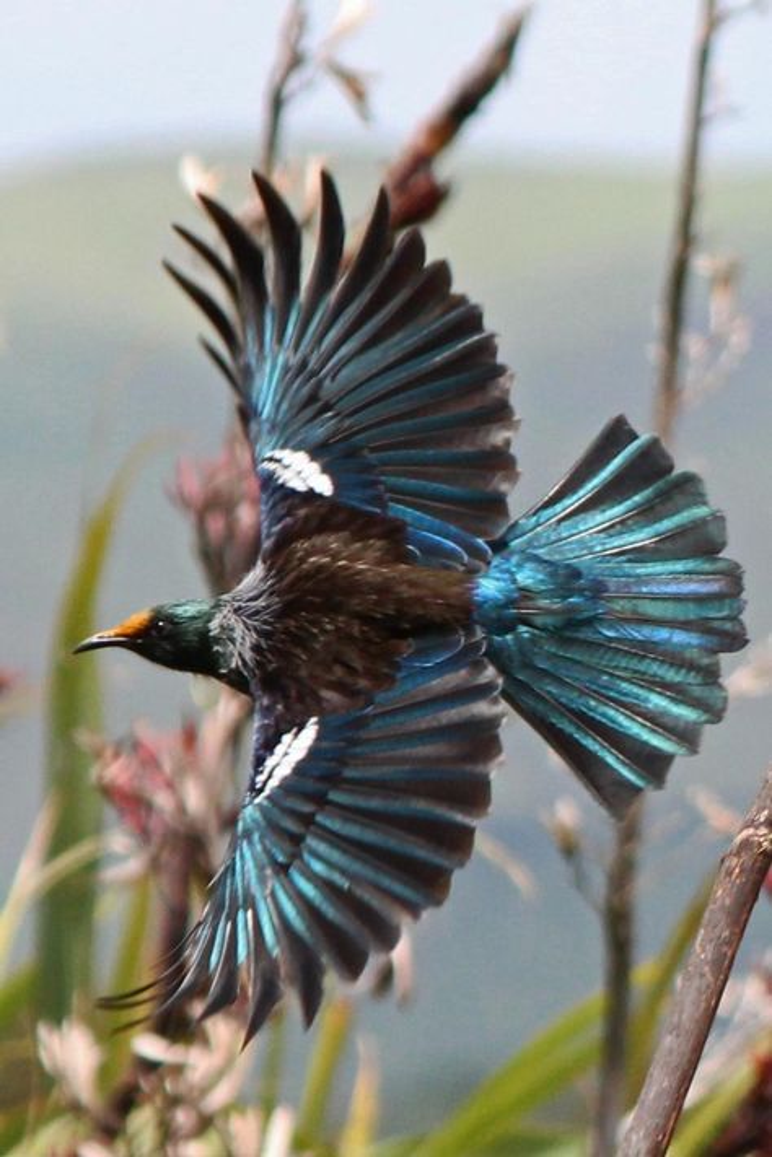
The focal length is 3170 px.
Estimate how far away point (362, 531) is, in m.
1.642
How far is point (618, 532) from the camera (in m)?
1.635
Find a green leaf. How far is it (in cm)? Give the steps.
Location: (72, 765)
Edge pixels: (57, 1019), (131, 458)
Size in the image = √((131 - 57)² + (1019 - 458)²) = 566 px
Physical size ≈ 40.0 cm
Depth = focal length · physical size / size in the image = 3170 · 40.0 / 566 = 224.0 cm
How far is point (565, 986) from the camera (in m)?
2.810
